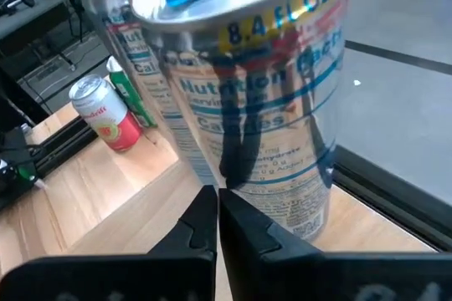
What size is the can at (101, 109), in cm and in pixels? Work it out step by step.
Physical span ≈ 13.3 cm
Endpoints: (79, 79), (130, 147)
Span in pixels = √((130 - 79)² + (147 - 79)²) = 85 px
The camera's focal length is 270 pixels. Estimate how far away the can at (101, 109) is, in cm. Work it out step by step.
Depth = focal length × physical span / span in pixels = 270 × 13.3 / 85 = 42.2 cm
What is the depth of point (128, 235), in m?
0.187
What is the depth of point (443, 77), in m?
1.359
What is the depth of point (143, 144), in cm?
46.4
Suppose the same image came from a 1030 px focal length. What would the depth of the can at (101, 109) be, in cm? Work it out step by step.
Depth = focal length × physical span / span in pixels = 1030 × 13.3 / 85 = 161.2 cm
